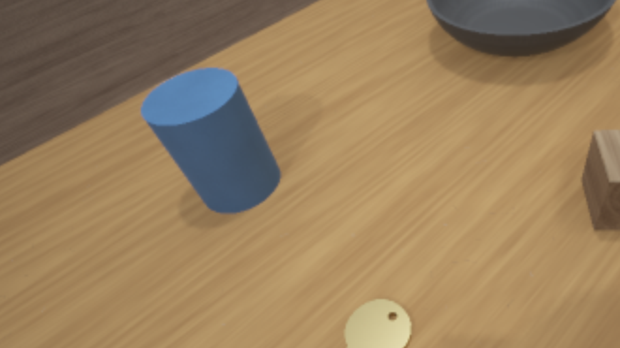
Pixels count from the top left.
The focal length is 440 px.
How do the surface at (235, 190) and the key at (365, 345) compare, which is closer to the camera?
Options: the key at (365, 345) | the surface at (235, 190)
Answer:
the key at (365, 345)
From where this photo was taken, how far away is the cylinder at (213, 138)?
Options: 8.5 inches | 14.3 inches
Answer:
8.5 inches
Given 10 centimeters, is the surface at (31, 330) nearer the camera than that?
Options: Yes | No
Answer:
No
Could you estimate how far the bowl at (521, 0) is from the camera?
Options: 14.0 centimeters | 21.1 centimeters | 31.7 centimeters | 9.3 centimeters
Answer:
31.7 centimeters
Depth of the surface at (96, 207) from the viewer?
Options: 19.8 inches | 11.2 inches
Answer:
11.2 inches
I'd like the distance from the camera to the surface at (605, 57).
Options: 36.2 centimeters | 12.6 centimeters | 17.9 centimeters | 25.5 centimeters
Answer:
25.5 centimeters
